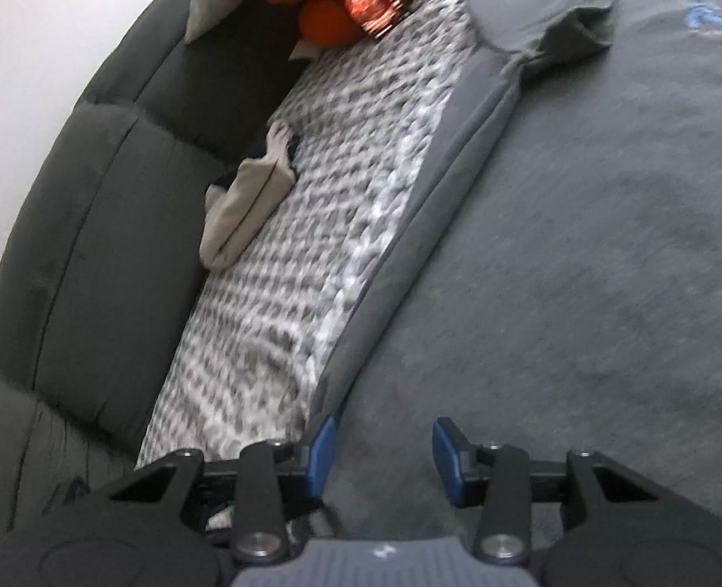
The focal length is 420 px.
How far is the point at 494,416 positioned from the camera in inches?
6.56

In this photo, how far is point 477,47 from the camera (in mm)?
281

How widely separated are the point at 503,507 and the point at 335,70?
0.662 m

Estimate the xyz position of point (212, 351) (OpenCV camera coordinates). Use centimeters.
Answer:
(-20.4, 7.7, 54.1)

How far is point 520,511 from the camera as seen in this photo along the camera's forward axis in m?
0.061

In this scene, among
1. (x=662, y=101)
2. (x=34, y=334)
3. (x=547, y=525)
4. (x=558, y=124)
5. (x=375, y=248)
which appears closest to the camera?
(x=547, y=525)

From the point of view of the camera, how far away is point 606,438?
0.417 feet

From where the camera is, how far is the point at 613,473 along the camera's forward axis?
0.072 meters

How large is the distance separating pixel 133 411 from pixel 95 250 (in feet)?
1.023

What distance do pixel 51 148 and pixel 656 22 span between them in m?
1.110

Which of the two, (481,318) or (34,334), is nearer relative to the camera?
(481,318)

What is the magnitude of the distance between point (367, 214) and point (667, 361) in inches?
9.84

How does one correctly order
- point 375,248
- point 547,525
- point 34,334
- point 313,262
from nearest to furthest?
point 547,525
point 375,248
point 313,262
point 34,334

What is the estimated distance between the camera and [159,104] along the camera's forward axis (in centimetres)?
70.5

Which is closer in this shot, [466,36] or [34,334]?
[466,36]

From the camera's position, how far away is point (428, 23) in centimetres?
41.7

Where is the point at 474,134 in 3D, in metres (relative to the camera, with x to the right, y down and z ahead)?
(0.065, -0.094, 0.224)

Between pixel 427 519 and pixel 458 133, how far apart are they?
223 mm

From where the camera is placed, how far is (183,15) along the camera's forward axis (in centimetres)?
70.4

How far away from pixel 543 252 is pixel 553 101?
0.331 feet

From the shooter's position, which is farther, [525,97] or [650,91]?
[525,97]

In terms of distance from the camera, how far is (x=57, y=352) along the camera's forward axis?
2.164ft

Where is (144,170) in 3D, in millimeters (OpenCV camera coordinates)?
(-408, -237, 685)
